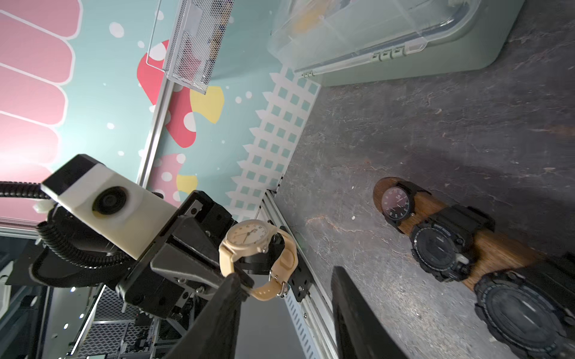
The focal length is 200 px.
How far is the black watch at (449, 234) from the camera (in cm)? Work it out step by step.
Actual size: about 6.9 cm
Opposite edges: (429, 272), (465, 207)
Apparent size = sqrt((465 - 429)^2 + (272 - 207)^2) = 74 px
Depth = focal length * actual size / apparent size = 200 * 6.9 / 74 = 18.6 cm
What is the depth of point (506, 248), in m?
0.17
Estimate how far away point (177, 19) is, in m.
0.45
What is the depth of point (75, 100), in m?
0.52
